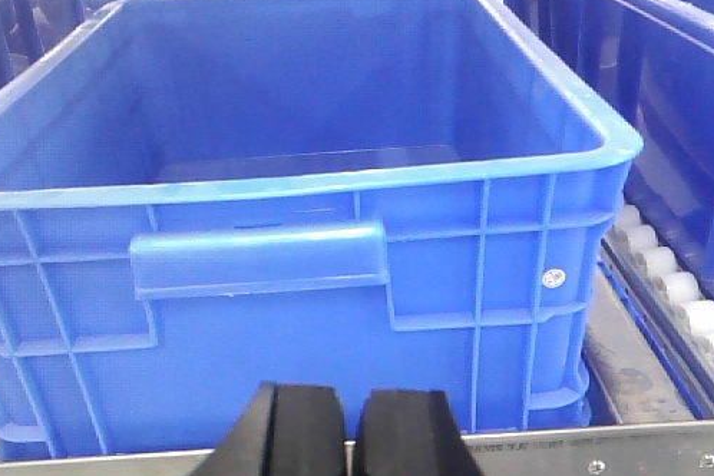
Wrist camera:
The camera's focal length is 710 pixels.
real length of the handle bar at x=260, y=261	103 mm
